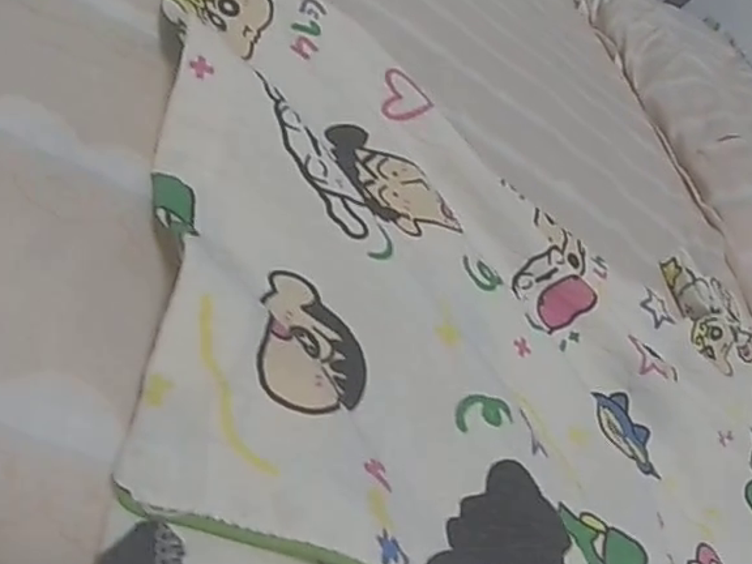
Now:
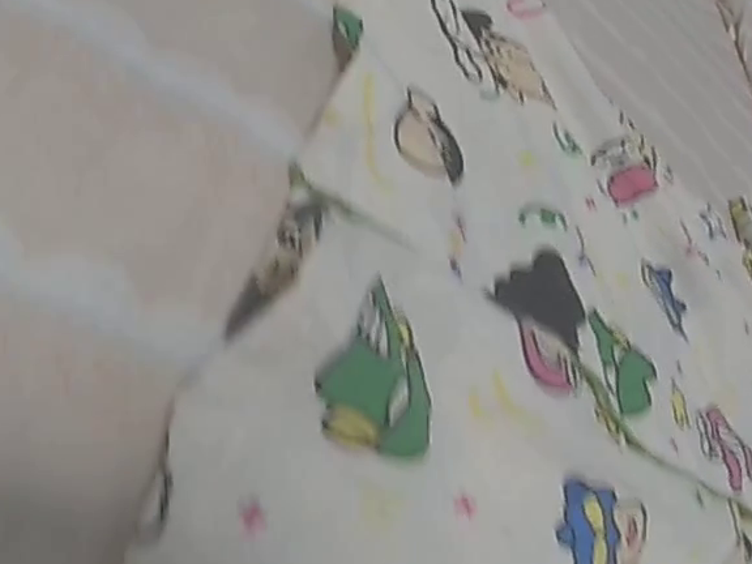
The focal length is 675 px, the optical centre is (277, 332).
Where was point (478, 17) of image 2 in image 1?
[350, 135]
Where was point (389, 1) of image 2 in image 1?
[227, 153]
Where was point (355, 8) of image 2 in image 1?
[182, 172]
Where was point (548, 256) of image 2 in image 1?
[505, 470]
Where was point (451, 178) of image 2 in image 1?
[350, 403]
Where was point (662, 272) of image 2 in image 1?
[615, 398]
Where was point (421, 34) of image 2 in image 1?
[277, 190]
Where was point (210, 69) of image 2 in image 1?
out of view
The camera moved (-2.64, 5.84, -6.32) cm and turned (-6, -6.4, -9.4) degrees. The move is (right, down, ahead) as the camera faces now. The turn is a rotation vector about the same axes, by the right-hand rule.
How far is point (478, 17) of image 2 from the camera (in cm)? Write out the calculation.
Match in image 1: (350, 135)
Lens distortion: too large to triangulate
Depth by eye ≈ 29.7 cm
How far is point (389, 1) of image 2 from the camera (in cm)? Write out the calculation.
Match in image 1: (227, 153)
Lens distortion: too large to triangulate
Depth by eye ≈ 24.1 cm
